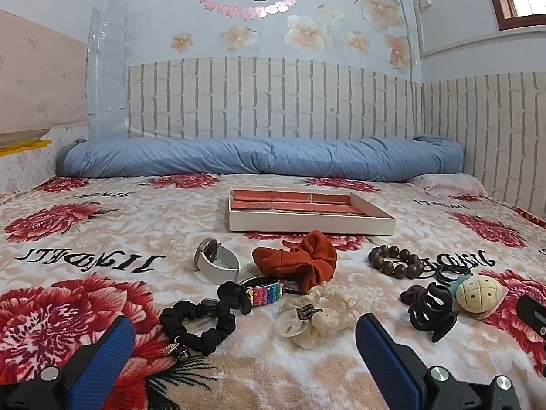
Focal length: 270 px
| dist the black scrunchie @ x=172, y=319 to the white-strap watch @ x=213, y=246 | 15.3 centimetres |
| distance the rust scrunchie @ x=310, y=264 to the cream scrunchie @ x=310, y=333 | 8.7 centimetres |
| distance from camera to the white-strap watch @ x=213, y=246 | 35.6 centimetres |
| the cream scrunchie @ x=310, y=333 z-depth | 21.1 centimetres |
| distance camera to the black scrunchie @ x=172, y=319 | 21.6 centimetres |
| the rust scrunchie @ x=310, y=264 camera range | 28.0 centimetres |
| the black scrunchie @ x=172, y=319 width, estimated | 6.1 centimetres |
